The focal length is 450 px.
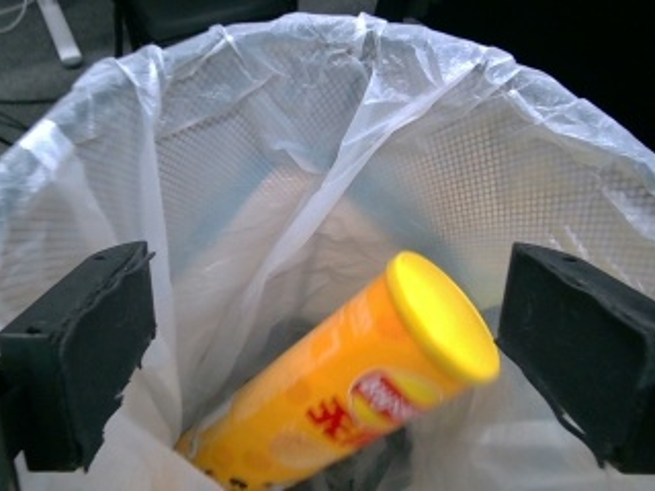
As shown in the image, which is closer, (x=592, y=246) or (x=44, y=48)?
(x=592, y=246)

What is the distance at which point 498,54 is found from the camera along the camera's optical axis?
7.38 inches

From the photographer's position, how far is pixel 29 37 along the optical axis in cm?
154.5

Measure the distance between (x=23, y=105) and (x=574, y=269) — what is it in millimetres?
1712

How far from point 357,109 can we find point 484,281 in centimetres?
10.3

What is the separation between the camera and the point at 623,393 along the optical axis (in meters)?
0.072

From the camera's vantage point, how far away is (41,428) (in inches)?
2.49

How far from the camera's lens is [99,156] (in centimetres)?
15.4

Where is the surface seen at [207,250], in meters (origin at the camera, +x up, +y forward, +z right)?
(-0.003, 0.233, -0.064)

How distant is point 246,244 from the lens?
9.50 inches

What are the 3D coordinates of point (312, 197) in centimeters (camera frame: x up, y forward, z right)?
(2.5, 23.1, -0.9)

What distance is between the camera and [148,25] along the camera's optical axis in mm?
982

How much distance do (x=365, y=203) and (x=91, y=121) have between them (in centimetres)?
13.5

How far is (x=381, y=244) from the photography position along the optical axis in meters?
0.248

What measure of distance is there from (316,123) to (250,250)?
0.078 m

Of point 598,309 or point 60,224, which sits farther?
point 60,224

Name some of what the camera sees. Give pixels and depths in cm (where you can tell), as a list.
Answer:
- can (348,389)
- bin liner (287,144): 21.7 cm

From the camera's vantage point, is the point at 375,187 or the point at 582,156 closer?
the point at 582,156
